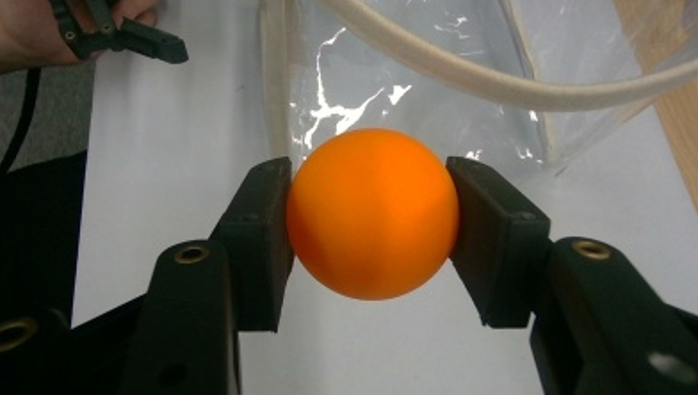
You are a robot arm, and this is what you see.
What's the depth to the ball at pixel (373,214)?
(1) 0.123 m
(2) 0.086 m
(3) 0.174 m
2

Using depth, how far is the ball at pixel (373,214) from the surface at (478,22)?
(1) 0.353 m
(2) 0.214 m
1

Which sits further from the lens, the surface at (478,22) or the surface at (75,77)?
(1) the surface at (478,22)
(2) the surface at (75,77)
2

